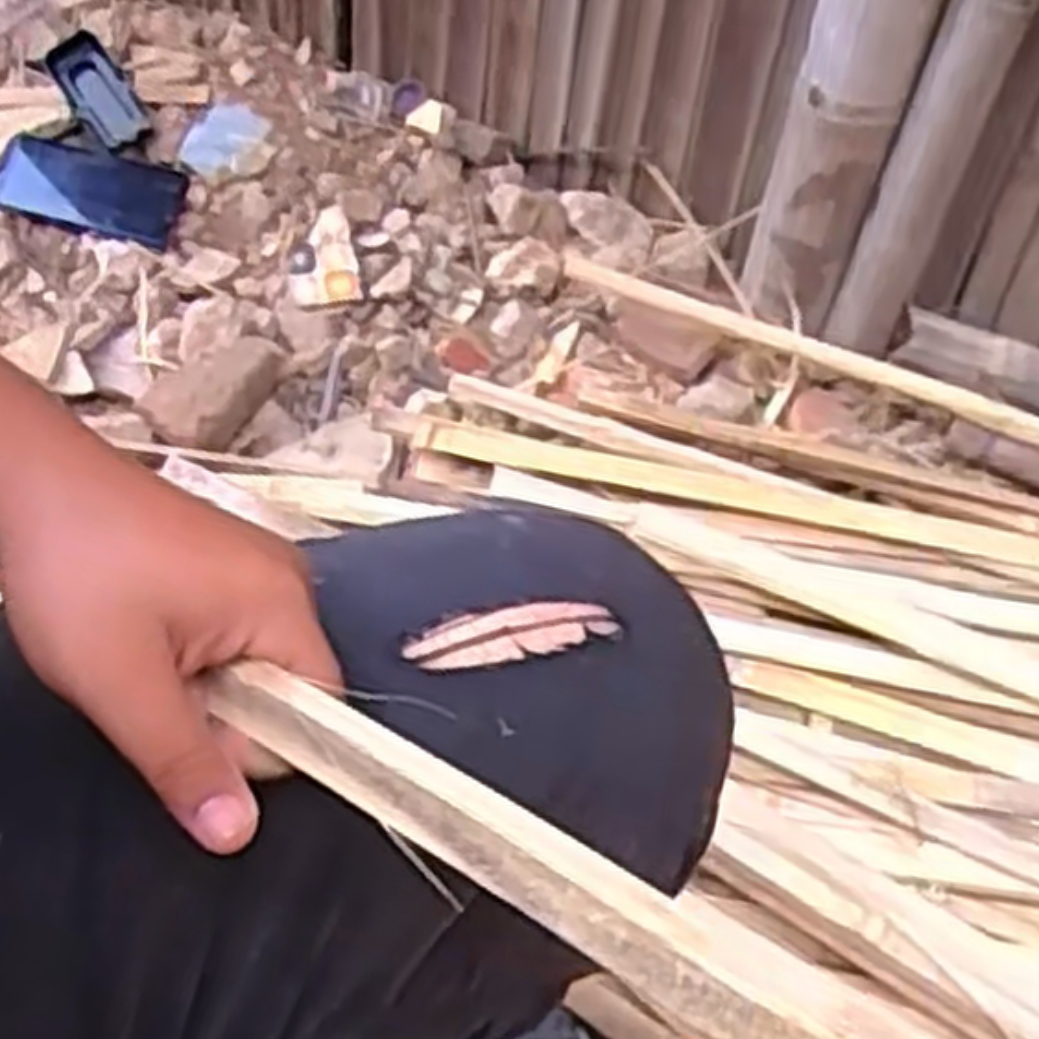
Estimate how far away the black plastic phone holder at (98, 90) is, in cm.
118.4
